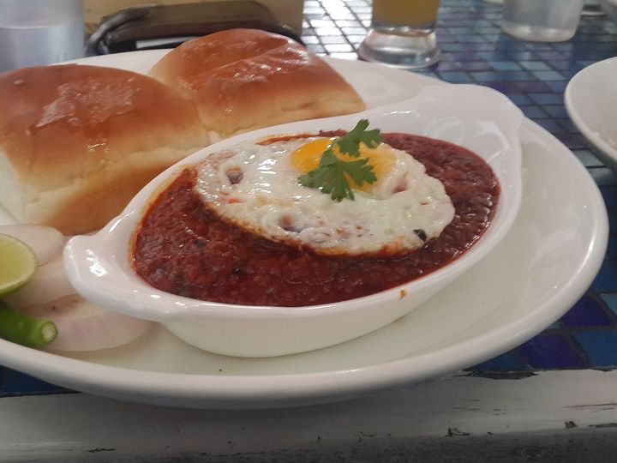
The overall length of the fried egg at 314,212 works out to 9.9 cm.
As the crow flies, the soft bread bun at 69,139 to the fried egg at 314,212 is 12.0 cm.
The depth of the fried egg at 314,212 is 34.0 cm.
Out of the sliced white onion at 86,325 and the soft bread bun at 69,139, the one further from the camera is the soft bread bun.
